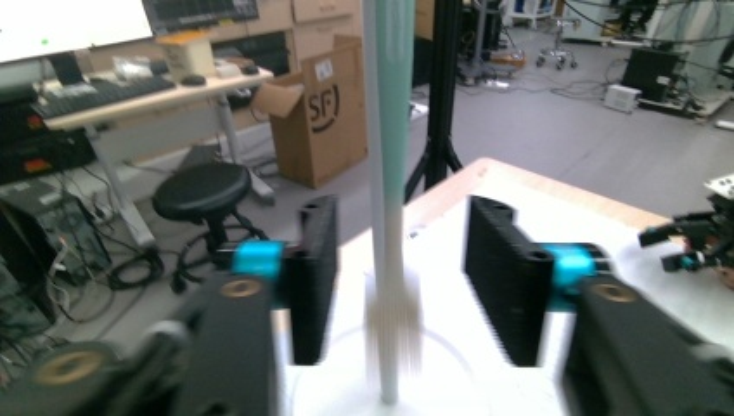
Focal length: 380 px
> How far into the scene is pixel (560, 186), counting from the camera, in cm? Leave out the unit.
78.3
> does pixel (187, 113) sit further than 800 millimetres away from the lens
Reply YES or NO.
YES
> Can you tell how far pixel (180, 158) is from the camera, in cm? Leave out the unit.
238.4
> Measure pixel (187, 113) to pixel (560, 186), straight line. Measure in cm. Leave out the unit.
170.0
